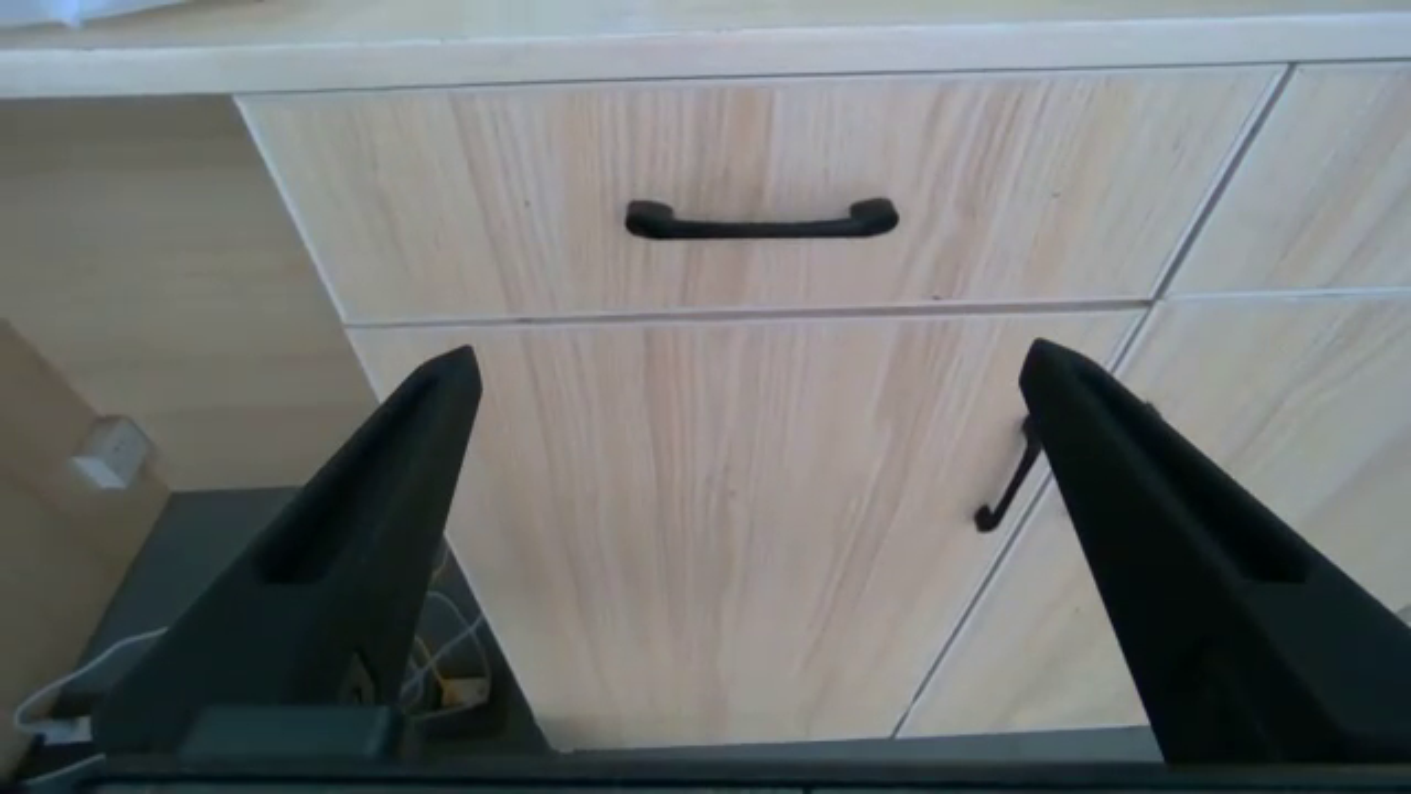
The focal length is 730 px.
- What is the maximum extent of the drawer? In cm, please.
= 43
